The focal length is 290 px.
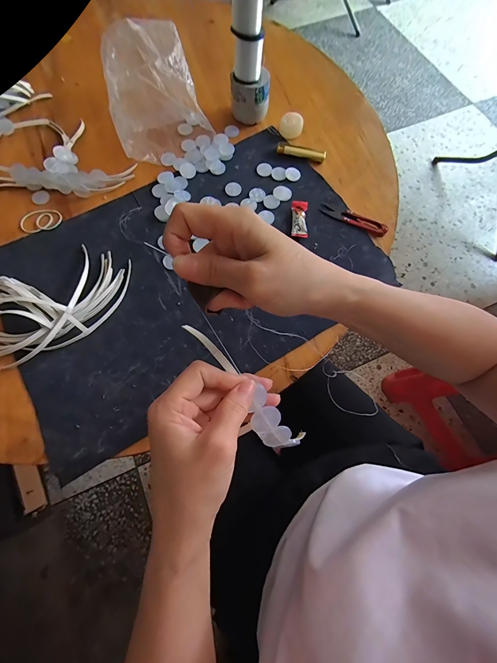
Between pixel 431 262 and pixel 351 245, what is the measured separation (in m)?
1.041

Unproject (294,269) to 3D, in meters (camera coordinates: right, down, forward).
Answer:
(0.027, -0.037, 0.175)

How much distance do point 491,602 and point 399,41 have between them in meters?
2.330

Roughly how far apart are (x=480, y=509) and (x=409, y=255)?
4.135 feet

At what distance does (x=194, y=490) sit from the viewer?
0.171 meters

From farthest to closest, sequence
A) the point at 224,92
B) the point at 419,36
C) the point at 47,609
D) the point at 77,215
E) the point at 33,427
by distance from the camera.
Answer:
1. the point at 419,36
2. the point at 47,609
3. the point at 224,92
4. the point at 77,215
5. the point at 33,427

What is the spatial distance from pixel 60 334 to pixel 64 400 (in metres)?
0.083

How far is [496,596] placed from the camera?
156mm

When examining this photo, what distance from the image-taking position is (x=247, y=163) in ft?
1.580

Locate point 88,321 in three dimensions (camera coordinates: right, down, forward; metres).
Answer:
(-0.208, -0.013, 0.378)

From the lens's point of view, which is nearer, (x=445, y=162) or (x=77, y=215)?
(x=77, y=215)

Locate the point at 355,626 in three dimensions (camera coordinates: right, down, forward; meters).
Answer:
(0.062, 0.172, 0.170)

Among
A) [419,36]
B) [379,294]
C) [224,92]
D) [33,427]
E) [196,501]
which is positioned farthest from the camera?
[419,36]

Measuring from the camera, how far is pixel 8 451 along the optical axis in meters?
0.333

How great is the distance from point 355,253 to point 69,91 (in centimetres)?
59.3

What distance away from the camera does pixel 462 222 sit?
132.8cm

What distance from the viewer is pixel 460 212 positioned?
135.2cm

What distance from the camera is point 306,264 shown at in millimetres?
181

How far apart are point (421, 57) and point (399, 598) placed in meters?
2.272

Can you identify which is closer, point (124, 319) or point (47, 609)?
point (124, 319)

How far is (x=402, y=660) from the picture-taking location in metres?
0.150

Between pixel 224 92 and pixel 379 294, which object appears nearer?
pixel 379 294

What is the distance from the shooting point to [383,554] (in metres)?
0.197
